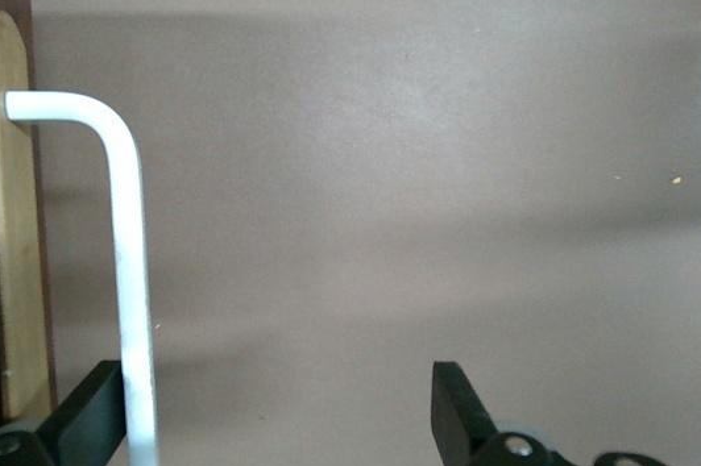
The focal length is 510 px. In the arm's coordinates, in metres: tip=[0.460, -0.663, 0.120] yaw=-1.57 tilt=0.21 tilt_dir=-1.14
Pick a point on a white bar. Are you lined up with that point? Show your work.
White bar: at (30, 107)
Where the gripper would land: (254, 315)
Gap right in the picture ≈ -0.069 m
Gap up in the picture ≈ 0.089 m
Picture right, in the arm's axes = (cos(yaw), sin(yaw)) = (cos(-1.57), sin(-1.57)) = (0.001, -1.000)
Picture up, in the arm's axes = (-sin(yaw), cos(yaw)) = (1.000, 0.001)
Move = gap right · picture right + gap up · picture up = -0.069 · (0.001, -1.000) + 0.089 · (1.000, 0.001) = (0.089, 0.069) m
Target = tip + move = (0.460, -0.663) + (0.089, 0.069) = (0.549, -0.594) m
Distance to move = √(0.089² + 0.069²) = 0.113 m
Lined up (within 0.02 m)? 0.113 ≥ 0.02, so no
